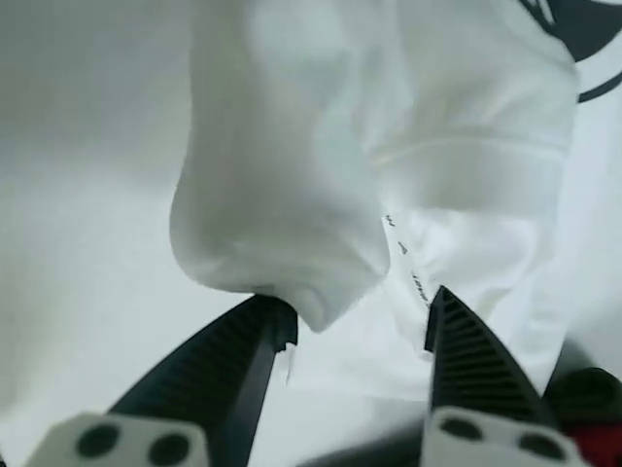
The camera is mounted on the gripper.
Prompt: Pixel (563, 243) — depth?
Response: 7.3 in

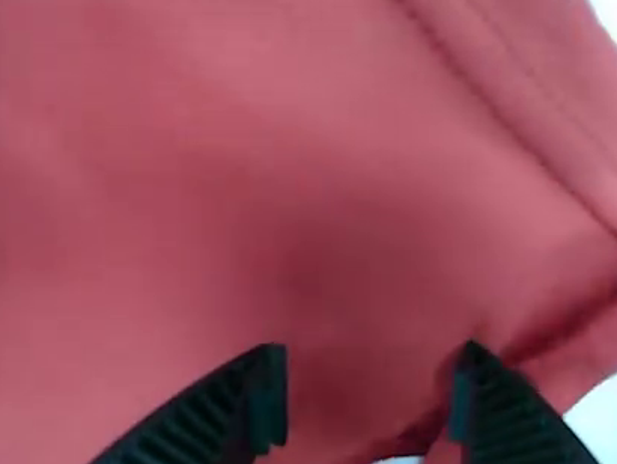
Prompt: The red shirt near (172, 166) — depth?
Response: 5.0 in

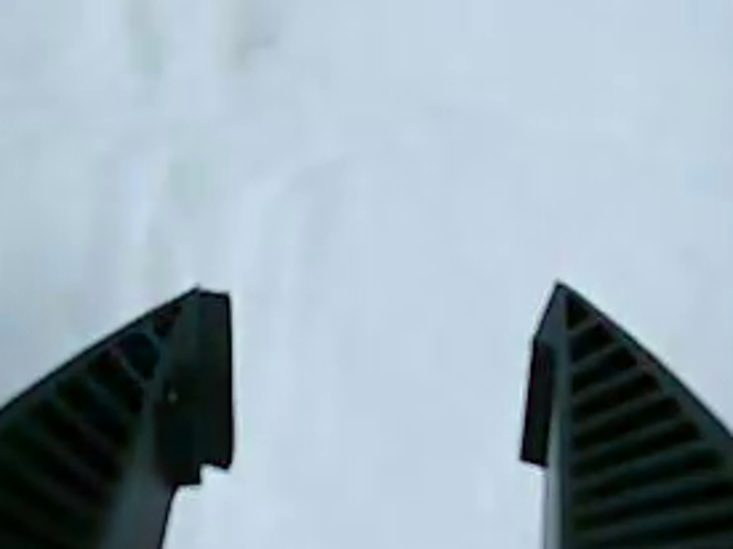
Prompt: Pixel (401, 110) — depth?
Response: 8.2 in

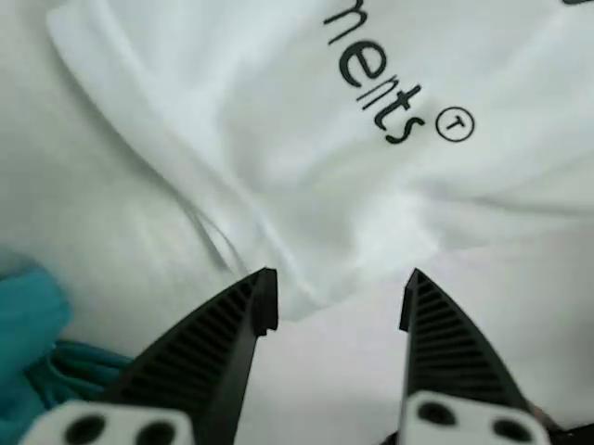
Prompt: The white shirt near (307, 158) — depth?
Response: 6.2 in

